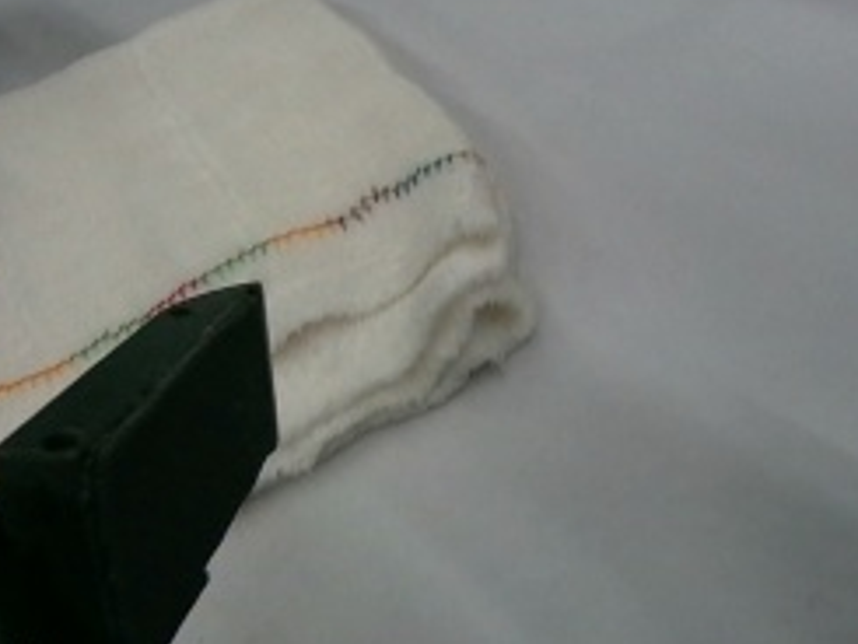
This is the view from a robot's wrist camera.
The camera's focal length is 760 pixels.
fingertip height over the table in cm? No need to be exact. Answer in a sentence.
The tips are 3 centimetres up.
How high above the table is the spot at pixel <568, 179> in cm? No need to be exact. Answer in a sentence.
Its height is 0 centimetres.
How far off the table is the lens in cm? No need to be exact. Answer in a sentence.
The camera is at 13 centimetres.
